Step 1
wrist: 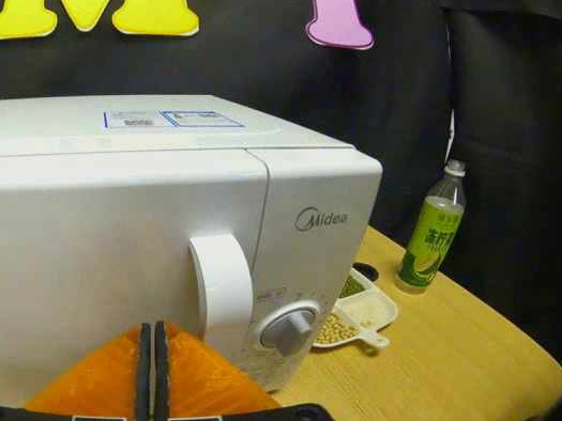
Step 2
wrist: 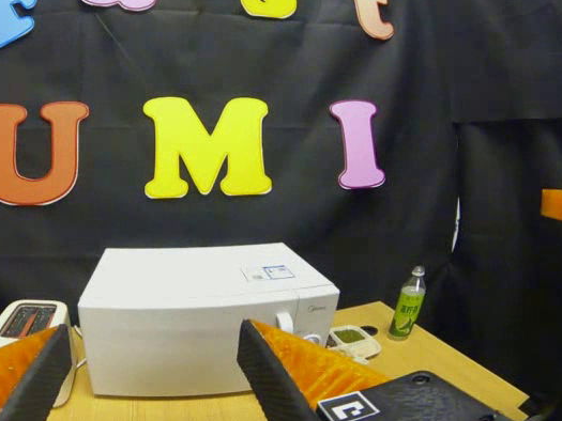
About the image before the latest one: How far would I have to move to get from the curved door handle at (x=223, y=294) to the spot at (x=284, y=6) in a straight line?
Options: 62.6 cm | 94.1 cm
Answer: 62.6 cm
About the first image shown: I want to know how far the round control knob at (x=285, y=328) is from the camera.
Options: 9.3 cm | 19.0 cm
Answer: 19.0 cm
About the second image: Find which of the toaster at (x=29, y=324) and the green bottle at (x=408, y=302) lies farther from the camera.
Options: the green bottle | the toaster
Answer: the green bottle
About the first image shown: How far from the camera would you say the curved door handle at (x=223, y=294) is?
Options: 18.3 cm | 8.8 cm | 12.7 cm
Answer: 12.7 cm
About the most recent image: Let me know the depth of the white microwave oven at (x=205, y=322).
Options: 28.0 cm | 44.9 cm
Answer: 44.9 cm
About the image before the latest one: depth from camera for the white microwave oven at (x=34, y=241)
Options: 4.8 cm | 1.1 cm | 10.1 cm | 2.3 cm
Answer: 10.1 cm
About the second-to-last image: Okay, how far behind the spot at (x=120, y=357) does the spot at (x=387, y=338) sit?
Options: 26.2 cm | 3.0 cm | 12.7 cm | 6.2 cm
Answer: 26.2 cm
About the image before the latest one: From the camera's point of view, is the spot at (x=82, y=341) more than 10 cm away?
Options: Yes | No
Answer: Yes
